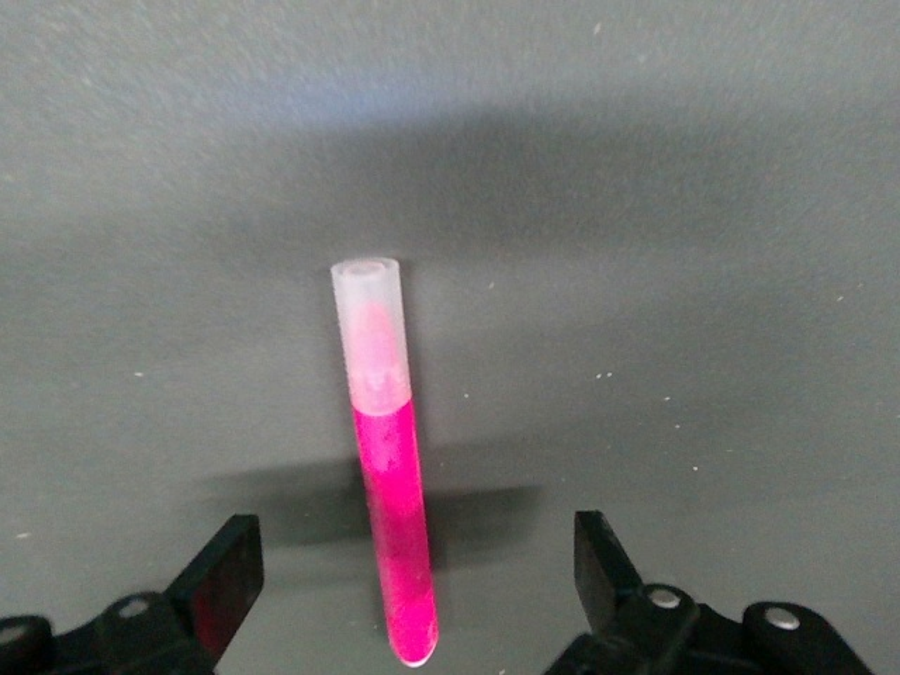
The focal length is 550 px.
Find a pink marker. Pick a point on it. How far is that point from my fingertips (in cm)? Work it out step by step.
Where the fingertips would meet: at (420, 549), depth ≈ 16.4 cm
Pink marker: at (387, 477), depth ≈ 14.7 cm
Forward = object depth - fingertip depth = 14.7 - 16.4 = -1.7 cm
Right of the fingertips ≈ -0.8 cm
Down from the fingertips ≈ -2.6 cm
Straight-line distance = √(forward² + right² + down²) = √((-1.7)² + (-0.8)² + (-2.6)²) = 3.2 cm
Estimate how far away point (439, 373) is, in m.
0.146
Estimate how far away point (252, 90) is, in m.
0.114
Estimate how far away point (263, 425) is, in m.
0.149
